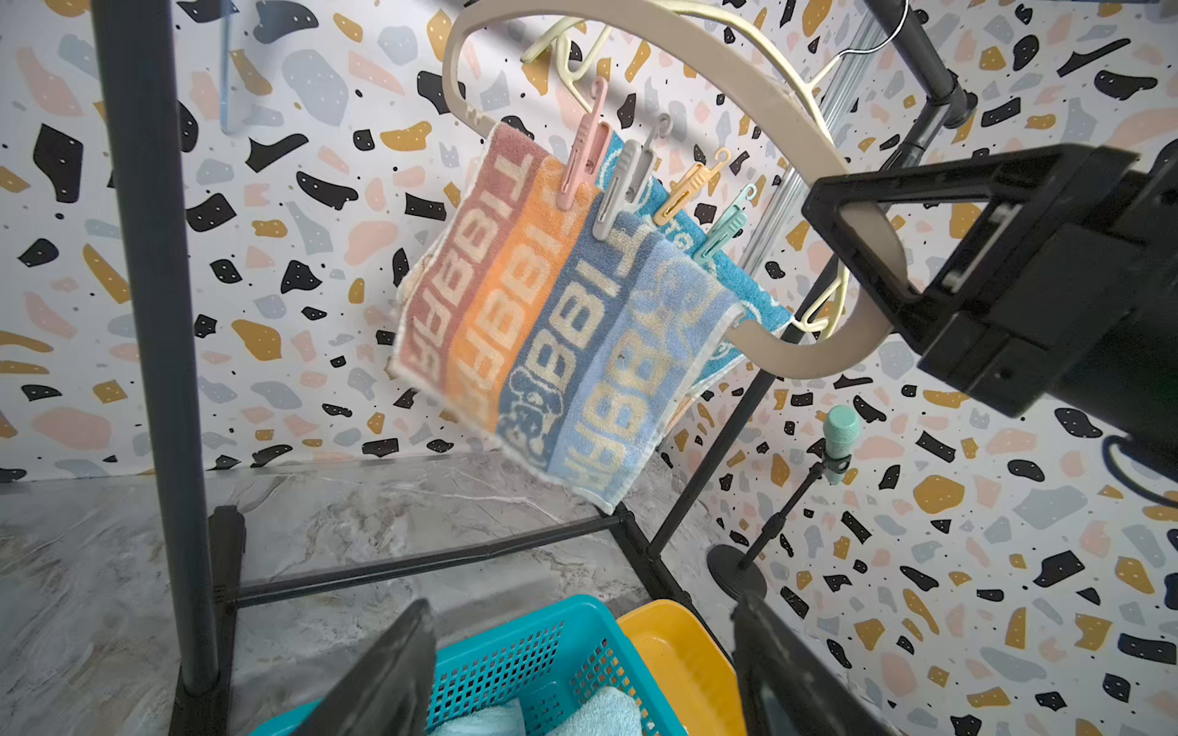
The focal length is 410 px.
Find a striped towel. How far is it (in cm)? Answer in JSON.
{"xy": [562, 333], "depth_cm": 29.3}
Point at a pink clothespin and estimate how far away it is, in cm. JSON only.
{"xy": [591, 144], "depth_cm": 26.0}
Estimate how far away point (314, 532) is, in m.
0.542
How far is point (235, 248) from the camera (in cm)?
43.6
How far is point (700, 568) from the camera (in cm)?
75.3
